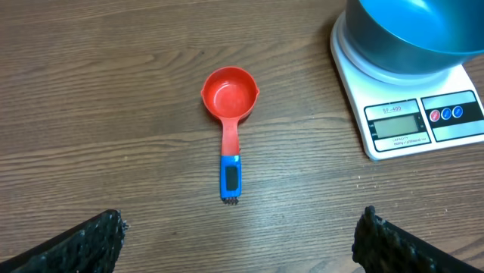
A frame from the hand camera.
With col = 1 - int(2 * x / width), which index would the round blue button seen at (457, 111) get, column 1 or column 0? Column 0
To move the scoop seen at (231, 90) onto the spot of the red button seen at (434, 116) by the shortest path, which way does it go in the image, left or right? Right
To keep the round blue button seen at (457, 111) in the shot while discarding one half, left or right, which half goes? Left
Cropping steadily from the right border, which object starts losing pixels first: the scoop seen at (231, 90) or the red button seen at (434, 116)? The red button
